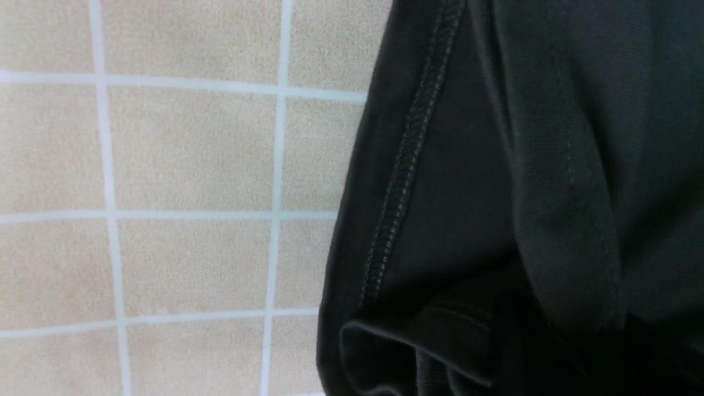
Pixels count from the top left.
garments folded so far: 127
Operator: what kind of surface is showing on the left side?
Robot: it's a beige surface with a grid of pale lines on it.
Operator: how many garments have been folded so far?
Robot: 127 garments
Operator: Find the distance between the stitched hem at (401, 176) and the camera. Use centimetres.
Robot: Its depth is about 12.6cm.
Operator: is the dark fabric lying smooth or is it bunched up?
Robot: bunched up and folded over
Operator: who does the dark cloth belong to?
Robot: i can't tell who owns it from a photo.
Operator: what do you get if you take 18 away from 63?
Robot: 63 minus 18 is 45.
